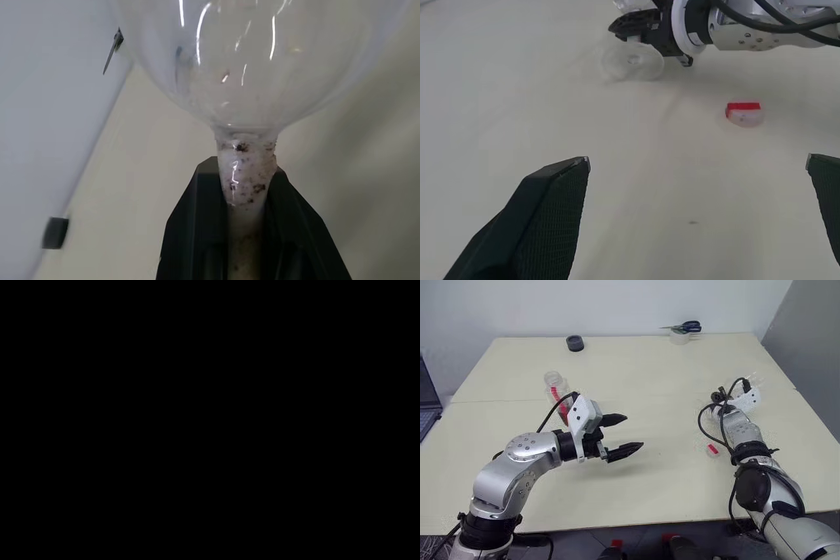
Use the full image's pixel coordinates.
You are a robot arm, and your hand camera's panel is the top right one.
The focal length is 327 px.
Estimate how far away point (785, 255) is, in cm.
21.9
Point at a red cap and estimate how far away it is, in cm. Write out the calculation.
Location: (744, 112)
Edges: (725, 115), (763, 114)
Size in the image = sqrt((763 - 725)**2 + (115 - 114)**2) = 38 px
Physical size ~ 4.0 cm
Distance from the camera = focal length * physical size / size in the image = 327 * 4.0 / 38 = 34.4 cm
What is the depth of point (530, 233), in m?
0.063
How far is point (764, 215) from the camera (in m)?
0.243
